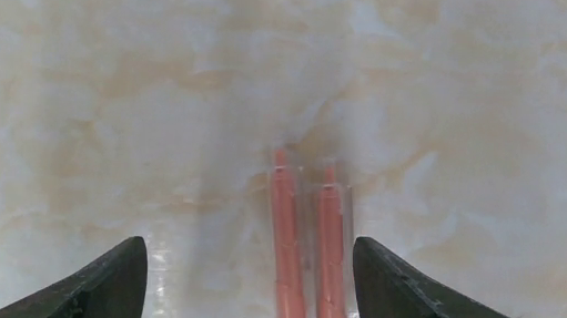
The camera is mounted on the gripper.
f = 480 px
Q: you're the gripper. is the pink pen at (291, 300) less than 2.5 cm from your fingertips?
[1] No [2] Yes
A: 1
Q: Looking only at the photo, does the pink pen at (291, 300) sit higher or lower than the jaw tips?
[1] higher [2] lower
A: 2
